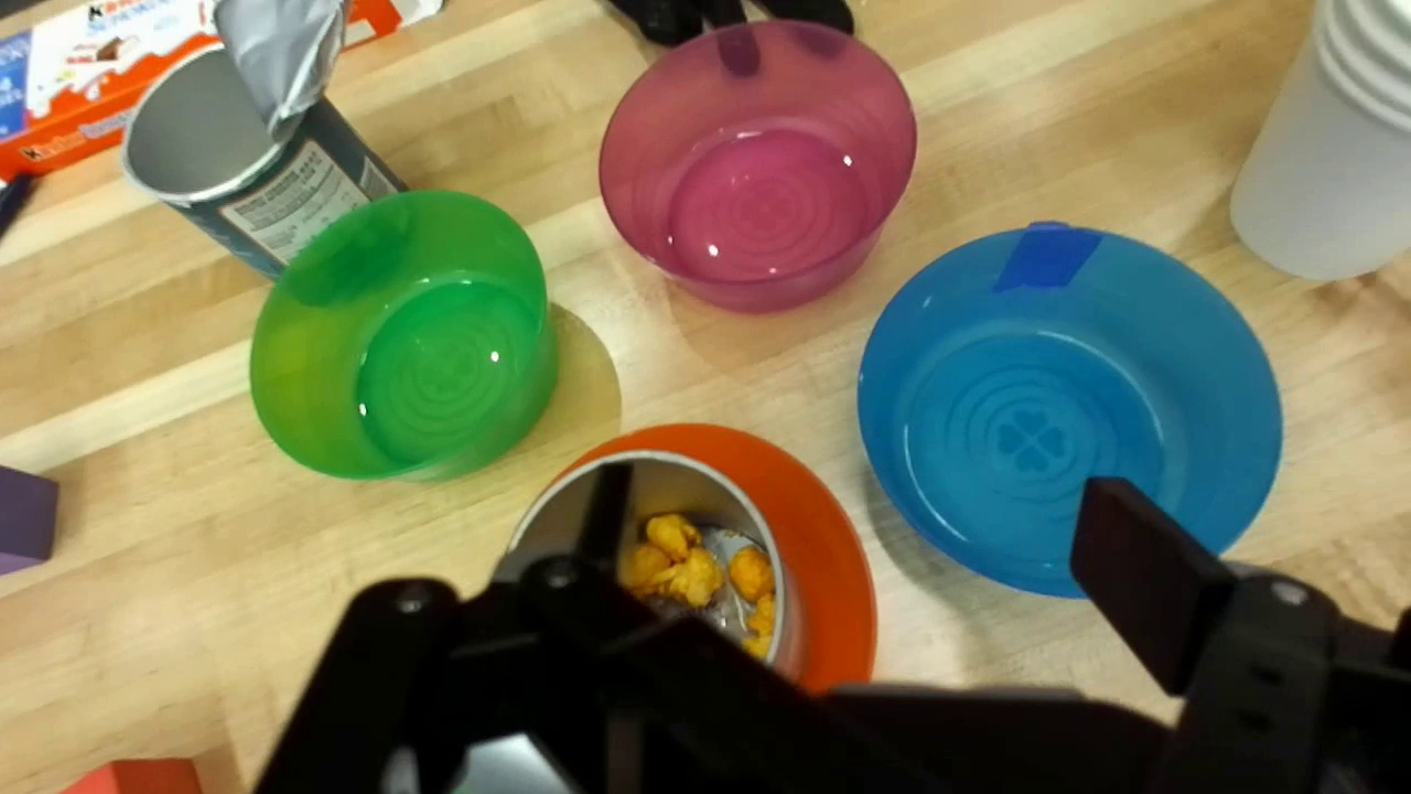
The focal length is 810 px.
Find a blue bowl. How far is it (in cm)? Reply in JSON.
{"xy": [1026, 419], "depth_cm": 28.9}
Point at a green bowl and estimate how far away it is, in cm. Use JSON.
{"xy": [441, 363], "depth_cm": 34.8}
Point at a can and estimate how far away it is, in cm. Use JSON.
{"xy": [652, 484], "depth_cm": 24.7}
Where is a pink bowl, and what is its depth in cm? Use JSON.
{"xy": [762, 176], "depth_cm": 35.4}
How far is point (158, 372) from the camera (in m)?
0.376
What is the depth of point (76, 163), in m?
0.440
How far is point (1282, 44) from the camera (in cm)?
34.0
